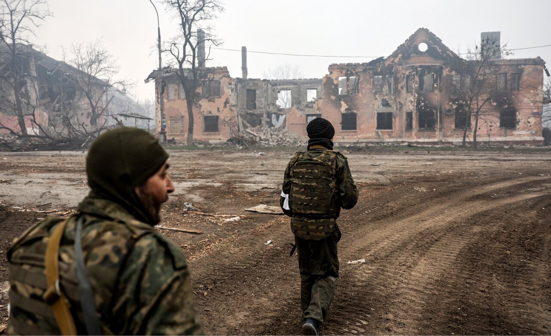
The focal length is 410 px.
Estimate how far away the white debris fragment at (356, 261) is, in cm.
558.2
